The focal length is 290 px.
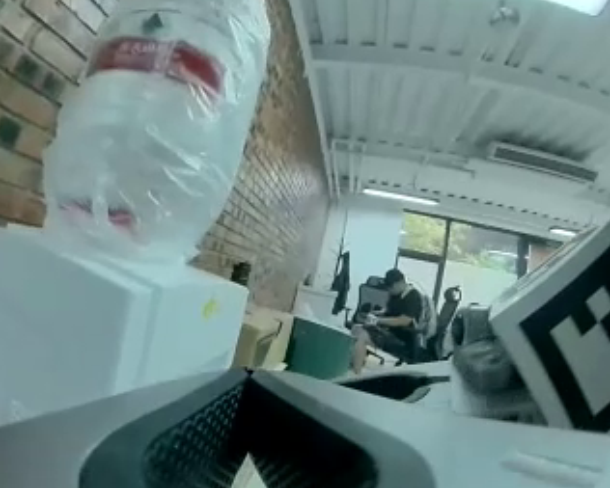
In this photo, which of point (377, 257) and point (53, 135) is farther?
point (377, 257)

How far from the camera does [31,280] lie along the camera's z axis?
201 millimetres

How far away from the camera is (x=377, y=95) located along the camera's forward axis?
294.2 centimetres

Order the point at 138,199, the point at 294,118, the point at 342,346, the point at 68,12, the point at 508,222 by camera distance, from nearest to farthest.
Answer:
the point at 138,199, the point at 68,12, the point at 342,346, the point at 294,118, the point at 508,222

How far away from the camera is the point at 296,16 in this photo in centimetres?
163.7

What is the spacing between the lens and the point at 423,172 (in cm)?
397.1

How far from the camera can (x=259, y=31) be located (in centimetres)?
36.8

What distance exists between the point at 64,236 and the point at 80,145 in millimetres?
100

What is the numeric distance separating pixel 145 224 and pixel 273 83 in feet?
4.933

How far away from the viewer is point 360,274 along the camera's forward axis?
460.6 centimetres

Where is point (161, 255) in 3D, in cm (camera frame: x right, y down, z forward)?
(-16.8, 1.4, 31.4)

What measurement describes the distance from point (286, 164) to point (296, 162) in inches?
11.22

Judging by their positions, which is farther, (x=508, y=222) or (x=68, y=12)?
(x=508, y=222)

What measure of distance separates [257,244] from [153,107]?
154.2 centimetres

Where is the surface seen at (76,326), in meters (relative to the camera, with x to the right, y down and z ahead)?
(-0.185, 0.071, 0.188)

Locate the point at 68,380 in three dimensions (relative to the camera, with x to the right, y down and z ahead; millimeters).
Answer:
(-195, 121, 183)

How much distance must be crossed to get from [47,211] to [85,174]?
86mm

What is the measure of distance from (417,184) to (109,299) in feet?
15.842

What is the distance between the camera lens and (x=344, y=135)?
12.659 feet

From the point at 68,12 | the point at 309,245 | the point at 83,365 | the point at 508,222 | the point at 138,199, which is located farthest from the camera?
the point at 508,222

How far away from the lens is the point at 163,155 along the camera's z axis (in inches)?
10.65

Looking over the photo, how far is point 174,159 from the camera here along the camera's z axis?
0.923 ft

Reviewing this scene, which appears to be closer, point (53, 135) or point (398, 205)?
point (53, 135)
